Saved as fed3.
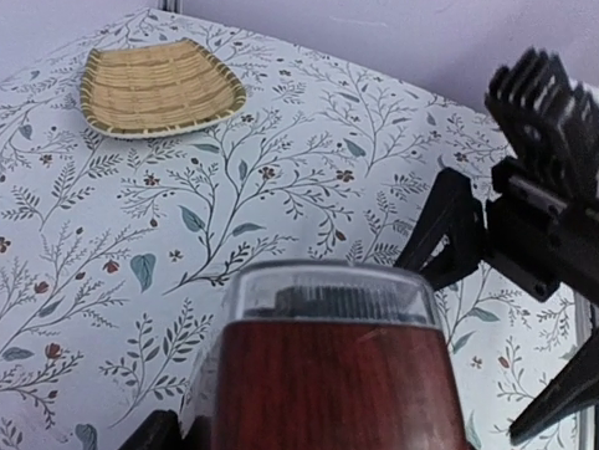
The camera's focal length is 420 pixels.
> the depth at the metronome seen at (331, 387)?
roughly 0.061 m
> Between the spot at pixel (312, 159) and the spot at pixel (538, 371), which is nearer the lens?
the spot at pixel (538, 371)
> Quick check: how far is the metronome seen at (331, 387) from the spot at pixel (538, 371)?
roughly 0.307 m
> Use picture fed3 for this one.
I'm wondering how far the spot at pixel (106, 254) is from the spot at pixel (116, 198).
roughly 0.060 m
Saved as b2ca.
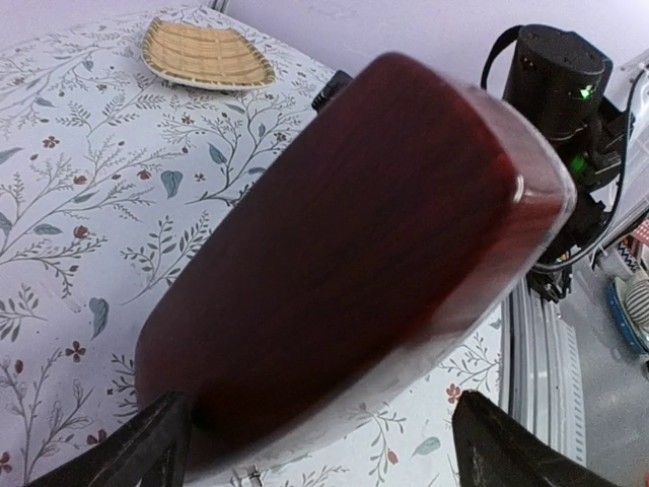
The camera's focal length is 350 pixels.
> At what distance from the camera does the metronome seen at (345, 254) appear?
roughly 0.071 m
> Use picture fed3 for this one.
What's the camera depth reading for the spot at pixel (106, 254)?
roughly 0.296 m
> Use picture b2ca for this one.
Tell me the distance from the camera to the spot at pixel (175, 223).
roughly 0.248 m
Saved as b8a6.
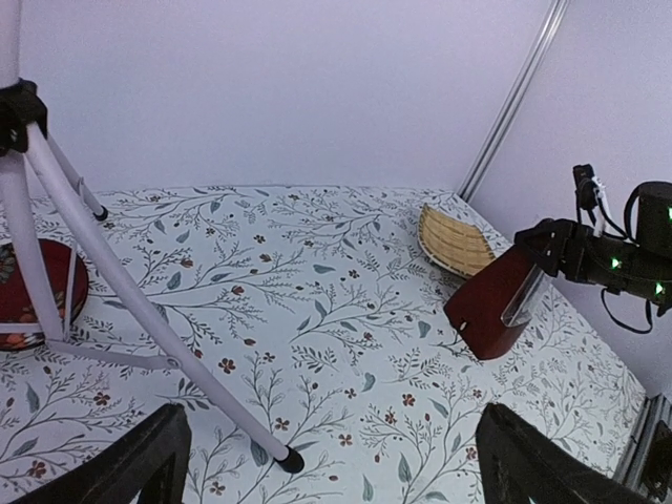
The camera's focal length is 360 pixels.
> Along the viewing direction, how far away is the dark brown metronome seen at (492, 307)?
roughly 0.436 m
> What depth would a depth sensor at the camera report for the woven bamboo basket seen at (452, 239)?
roughly 0.668 m
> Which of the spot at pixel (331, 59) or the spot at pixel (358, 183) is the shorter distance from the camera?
the spot at pixel (331, 59)
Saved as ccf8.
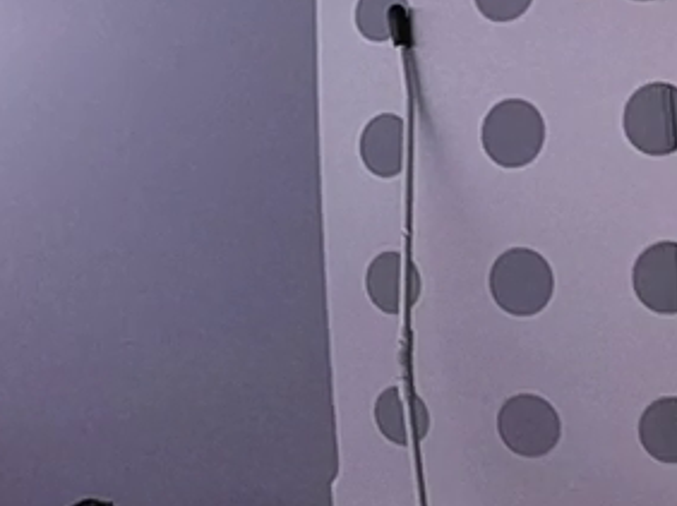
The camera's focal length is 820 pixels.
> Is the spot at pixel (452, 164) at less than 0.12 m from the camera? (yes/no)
no
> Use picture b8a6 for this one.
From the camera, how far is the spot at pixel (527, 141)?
roughly 0.781 m
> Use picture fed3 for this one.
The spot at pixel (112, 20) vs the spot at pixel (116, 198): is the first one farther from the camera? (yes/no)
yes
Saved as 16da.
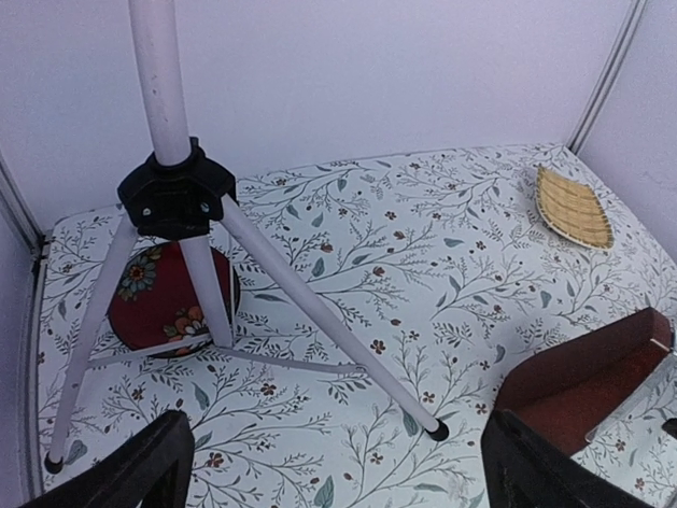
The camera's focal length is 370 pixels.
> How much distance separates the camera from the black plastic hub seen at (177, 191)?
roughly 0.167 m
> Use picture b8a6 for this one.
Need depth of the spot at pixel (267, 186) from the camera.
roughly 0.619 m
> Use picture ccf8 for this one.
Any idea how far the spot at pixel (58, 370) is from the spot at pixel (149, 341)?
roughly 0.088 m
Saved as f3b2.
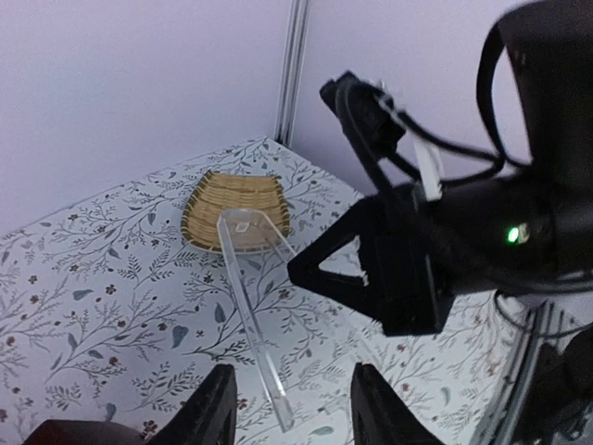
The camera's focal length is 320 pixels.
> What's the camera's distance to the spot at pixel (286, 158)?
roughly 0.708 m
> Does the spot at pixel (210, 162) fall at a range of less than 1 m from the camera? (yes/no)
yes
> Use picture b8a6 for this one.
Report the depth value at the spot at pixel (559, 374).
roughly 0.473 m
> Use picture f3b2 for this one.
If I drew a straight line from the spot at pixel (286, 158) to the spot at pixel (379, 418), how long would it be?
roughly 0.672 m
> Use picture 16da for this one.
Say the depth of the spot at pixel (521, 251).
roughly 0.520 m
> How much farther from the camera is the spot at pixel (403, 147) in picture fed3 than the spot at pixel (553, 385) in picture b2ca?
0.144 m
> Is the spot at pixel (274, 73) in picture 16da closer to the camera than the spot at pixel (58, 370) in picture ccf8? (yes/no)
yes
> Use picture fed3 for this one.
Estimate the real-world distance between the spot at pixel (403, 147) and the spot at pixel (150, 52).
roughly 0.325 m
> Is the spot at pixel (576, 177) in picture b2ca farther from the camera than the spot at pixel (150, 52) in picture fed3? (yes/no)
no
